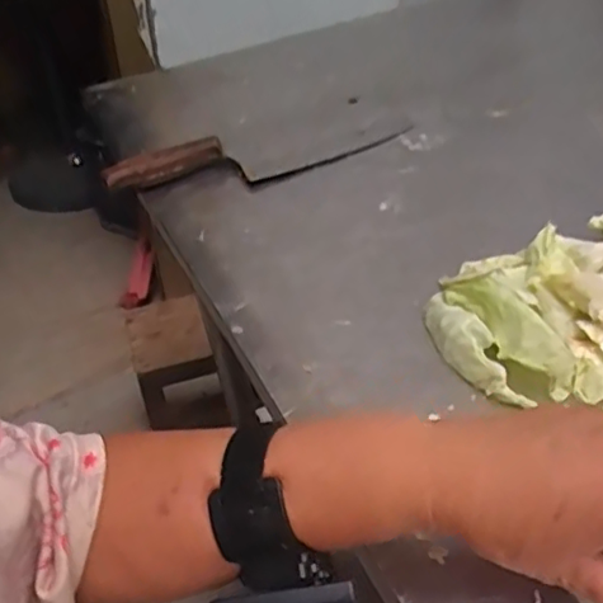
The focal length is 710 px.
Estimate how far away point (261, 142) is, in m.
0.705
